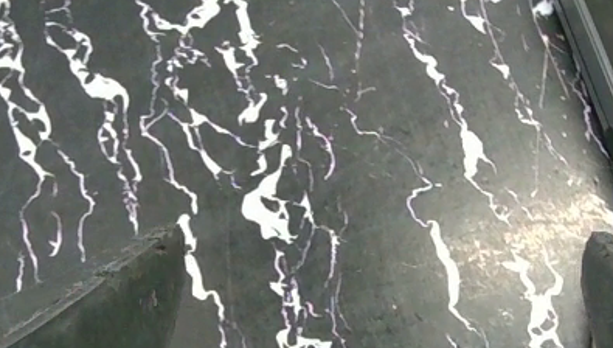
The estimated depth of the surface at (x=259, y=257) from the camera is 40.0 cm.
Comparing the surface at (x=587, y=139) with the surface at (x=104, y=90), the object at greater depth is the surface at (x=104, y=90).
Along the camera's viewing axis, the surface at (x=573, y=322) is 34.5 cm out.
